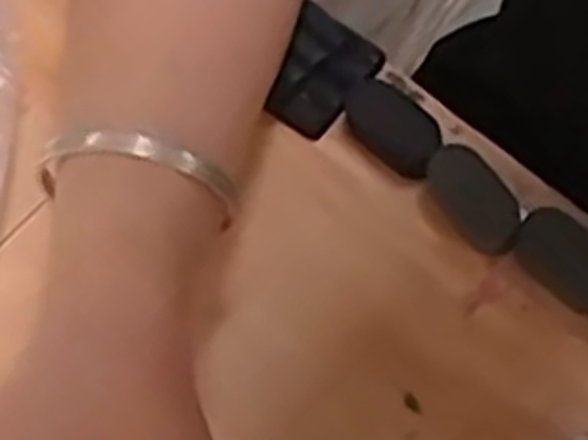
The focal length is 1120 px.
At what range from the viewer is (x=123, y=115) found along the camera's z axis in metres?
0.326

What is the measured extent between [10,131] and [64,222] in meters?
0.128

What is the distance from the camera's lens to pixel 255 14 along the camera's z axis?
0.361 m

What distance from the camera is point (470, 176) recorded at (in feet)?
1.222

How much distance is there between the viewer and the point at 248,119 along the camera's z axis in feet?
1.171

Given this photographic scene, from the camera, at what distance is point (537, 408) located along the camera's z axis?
35.8 centimetres

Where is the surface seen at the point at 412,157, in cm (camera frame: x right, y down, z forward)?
(4.0, -2.1, 37.8)

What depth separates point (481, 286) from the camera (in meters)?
0.375

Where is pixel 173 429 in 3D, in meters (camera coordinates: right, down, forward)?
(-0.028, 0.048, 0.256)

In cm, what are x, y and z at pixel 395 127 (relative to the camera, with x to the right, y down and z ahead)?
(3.5, -3.1, 38.2)

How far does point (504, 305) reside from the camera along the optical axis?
0.372 metres

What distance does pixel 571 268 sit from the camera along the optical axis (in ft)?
1.169

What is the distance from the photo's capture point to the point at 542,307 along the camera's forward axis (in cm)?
37.1
